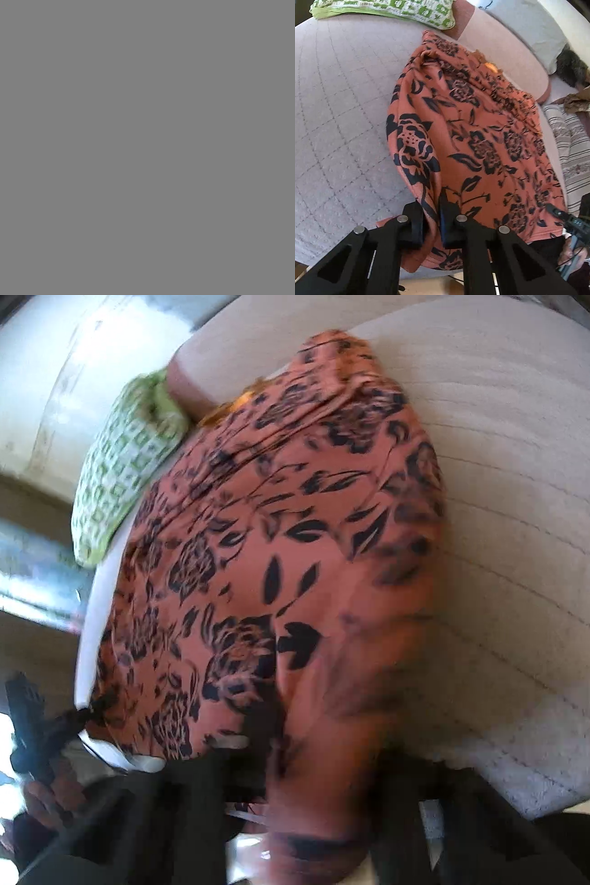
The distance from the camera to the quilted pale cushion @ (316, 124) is 4.2 in.
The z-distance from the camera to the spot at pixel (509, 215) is 7.1 in.
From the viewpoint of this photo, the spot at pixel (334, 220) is 3.4 in away.
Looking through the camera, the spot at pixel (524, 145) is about 11.3 in away.
